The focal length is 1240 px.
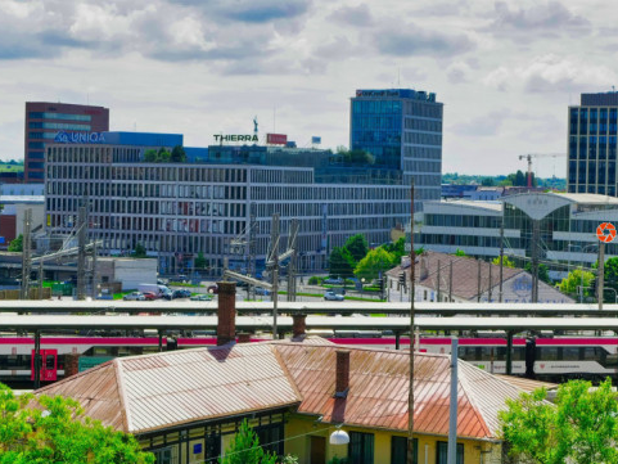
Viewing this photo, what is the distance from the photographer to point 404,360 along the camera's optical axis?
4468 cm

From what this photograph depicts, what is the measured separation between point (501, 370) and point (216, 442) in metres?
27.0

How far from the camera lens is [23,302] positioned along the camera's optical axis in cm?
6978

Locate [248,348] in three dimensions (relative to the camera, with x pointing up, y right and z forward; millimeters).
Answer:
(-4423, -2285, 47023)

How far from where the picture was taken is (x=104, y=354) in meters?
60.1

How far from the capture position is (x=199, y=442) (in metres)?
40.7

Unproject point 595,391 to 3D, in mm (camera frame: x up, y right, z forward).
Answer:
(-4402, 7913, 34559)

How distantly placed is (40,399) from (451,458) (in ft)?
34.2

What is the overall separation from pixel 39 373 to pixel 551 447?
100ft

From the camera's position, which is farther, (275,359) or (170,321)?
(170,321)

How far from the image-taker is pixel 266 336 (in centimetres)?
6359

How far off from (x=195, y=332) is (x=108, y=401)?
972 inches

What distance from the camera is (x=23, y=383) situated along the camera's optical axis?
5940 cm

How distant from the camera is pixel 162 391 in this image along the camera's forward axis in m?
40.8

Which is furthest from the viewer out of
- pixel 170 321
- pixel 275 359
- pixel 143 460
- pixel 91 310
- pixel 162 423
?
pixel 91 310

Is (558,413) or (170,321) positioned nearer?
(558,413)

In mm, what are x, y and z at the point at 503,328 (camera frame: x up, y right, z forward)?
(-4674, 9405, 60568)

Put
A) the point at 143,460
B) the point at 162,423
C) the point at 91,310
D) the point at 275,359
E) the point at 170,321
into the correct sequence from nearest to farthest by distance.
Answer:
1. the point at 143,460
2. the point at 162,423
3. the point at 275,359
4. the point at 170,321
5. the point at 91,310

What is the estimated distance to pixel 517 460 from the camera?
1519 inches

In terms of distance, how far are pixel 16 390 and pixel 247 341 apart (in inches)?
491

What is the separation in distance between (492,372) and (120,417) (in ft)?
100

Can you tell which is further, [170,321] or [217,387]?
[170,321]

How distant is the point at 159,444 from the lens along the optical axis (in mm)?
39186
